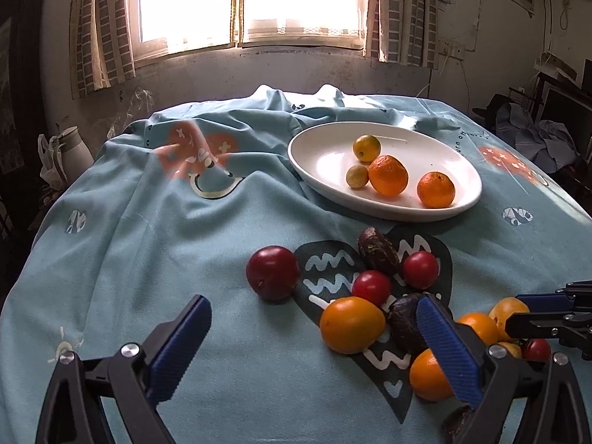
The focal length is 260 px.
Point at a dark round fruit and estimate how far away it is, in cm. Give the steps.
Position in the image: (271, 270)
Edges: (264, 247), (281, 299)
Size in pixels = sqrt((281 - 264)**2 + (299 - 247)**2) = 55 px
Actual size ~ 4.0 cm
Distance from the camera = focal length * actual size / size in pixels = 260 * 4.0 / 55 = 18.9 cm
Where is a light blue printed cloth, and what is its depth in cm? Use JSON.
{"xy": [274, 417], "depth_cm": 12.1}
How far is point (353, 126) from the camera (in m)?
0.407
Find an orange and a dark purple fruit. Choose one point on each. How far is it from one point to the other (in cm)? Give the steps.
Orange: at (389, 177), depth ~ 26.2 cm
Dark purple fruit: at (377, 251), depth ~ 18.7 cm
Offset in the image plane ~ 7.6 cm
Depth offset = 26.2 - 18.7 = 7.5 cm
Straight-line distance = sqrt(offset in the image plane**2 + depth offset**2) = sqrt(7.6**2 + 7.5**2) = 10.7 cm
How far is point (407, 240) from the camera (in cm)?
22.7
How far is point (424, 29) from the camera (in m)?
0.773
